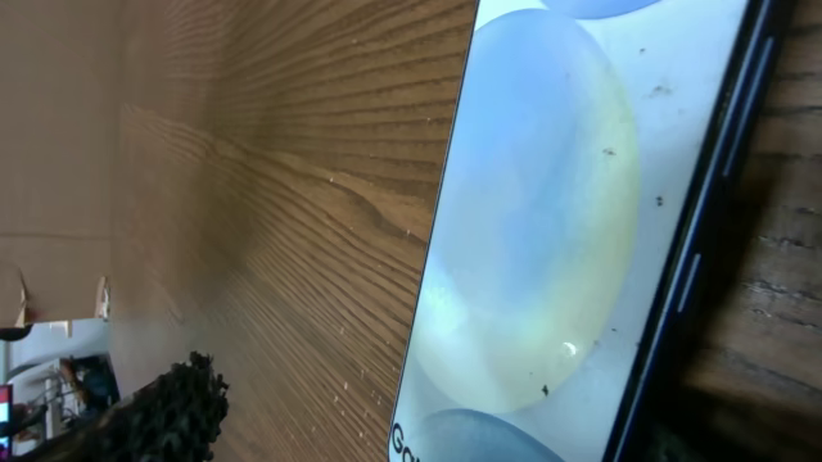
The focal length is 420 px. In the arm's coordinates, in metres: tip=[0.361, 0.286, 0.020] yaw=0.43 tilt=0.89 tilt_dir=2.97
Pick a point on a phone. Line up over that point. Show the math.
Phone: pixel (612, 90)
Spot straight below the gripper: (494, 352)
Gap right in the picture ≈ 0.037 m
Gap up in the picture ≈ 0.063 m
Picture right, in the arm's axes = (cos(yaw), sin(yaw)) = (cos(0.43), sin(0.43)) = (0.909, 0.417)
Picture up, in the arm's axes = (-sin(yaw), cos(yaw)) = (-0.417, 0.909)
Move = gap right * picture right + gap up * picture up = 0.037 * (0.909, 0.417) + 0.063 * (-0.417, 0.909) = (0.007, 0.073) m
New position = tip + move = (0.361, 0.286) + (0.007, 0.073) = (0.368, 0.359) m
Length of the move = sqrt(0.007^2 + 0.073^2) = 0.073 m
Lined up already (within 0.02 m)? 0.073 >= 0.02, so no
